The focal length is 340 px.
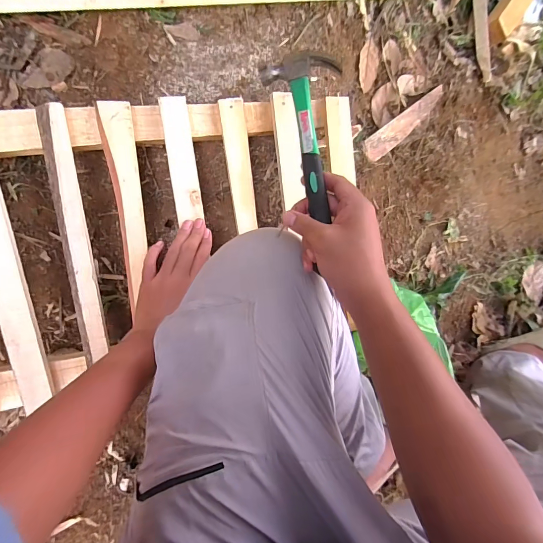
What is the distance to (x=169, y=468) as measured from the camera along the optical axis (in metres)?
0.339

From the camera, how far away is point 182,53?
514mm

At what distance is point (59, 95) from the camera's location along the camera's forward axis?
504 millimetres

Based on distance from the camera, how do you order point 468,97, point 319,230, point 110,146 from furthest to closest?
point 468,97
point 110,146
point 319,230

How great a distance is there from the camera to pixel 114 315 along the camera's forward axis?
0.542 meters

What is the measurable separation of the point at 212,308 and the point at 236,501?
7.44 inches

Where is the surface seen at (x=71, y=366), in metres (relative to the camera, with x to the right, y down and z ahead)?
(-0.287, 0.136, 0.487)

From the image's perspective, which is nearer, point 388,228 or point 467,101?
point 388,228

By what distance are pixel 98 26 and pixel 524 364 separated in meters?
0.981

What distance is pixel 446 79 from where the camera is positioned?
2.567ft

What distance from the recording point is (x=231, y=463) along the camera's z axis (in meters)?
0.334

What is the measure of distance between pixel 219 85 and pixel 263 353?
43.1cm

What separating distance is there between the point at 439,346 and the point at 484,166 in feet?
1.813

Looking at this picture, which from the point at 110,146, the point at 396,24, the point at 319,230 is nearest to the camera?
the point at 319,230

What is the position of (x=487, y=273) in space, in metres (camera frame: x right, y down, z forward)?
(0.532, 0.004, 0.822)

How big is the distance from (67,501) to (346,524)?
25.8cm

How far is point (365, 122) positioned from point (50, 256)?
2.188 feet

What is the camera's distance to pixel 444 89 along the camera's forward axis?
78.2cm

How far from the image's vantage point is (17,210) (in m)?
0.545

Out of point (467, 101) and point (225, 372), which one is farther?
point (467, 101)

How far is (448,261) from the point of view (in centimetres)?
78.4

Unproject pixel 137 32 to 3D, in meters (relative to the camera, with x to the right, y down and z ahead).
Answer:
(-0.201, -0.360, 0.497)

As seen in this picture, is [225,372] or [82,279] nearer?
[225,372]
